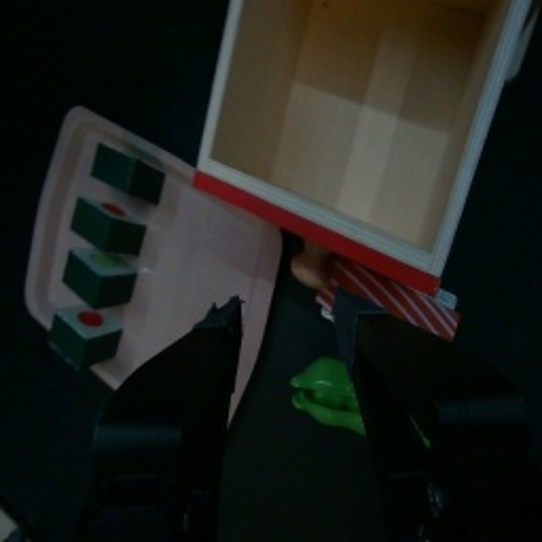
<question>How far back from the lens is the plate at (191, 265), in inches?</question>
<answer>approximately 10.1 inches</answer>
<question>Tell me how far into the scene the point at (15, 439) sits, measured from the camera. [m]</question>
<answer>approximately 0.321 meters</answer>
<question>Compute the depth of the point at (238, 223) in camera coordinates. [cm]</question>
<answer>approximately 24.5 centimeters</answer>
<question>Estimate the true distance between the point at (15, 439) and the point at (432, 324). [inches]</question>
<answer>approximately 15.0 inches</answer>
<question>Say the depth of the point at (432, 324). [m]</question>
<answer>approximately 0.196 meters</answer>
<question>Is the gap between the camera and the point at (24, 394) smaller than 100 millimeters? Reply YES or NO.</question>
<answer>NO</answer>
